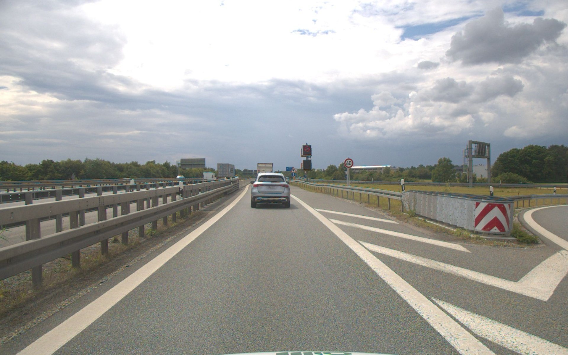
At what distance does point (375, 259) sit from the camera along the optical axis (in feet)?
29.3

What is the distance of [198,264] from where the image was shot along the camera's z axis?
837 cm

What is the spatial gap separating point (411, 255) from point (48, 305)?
6.40m

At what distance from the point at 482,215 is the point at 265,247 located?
19.1ft

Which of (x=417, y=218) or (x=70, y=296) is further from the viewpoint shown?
(x=417, y=218)

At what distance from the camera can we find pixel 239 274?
757 centimetres

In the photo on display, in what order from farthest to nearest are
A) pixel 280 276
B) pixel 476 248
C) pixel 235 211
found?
pixel 235 211 > pixel 476 248 > pixel 280 276

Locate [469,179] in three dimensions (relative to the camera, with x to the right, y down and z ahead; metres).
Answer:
(30.12, 0.72, 79.52)

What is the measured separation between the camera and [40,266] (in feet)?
18.9

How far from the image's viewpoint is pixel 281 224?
15.3 m

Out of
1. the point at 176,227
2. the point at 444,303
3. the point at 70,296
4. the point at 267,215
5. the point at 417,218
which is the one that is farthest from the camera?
the point at 267,215

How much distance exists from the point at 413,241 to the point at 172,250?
556 cm

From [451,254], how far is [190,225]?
857 centimetres

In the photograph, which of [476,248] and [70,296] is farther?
[476,248]

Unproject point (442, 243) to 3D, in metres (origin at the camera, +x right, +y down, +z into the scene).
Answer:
(3.68, 1.58, 11.44)

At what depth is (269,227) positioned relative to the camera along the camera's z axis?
557 inches

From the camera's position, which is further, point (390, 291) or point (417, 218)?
point (417, 218)

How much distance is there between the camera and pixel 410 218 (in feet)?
57.0

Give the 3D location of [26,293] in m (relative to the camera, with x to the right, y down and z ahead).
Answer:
(-3.44, 1.48, 6.26)

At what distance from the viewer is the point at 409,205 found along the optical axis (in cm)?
1786

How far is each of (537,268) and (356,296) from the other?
3.97 m

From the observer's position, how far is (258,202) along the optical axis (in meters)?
21.5

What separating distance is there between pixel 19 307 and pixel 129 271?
2151mm
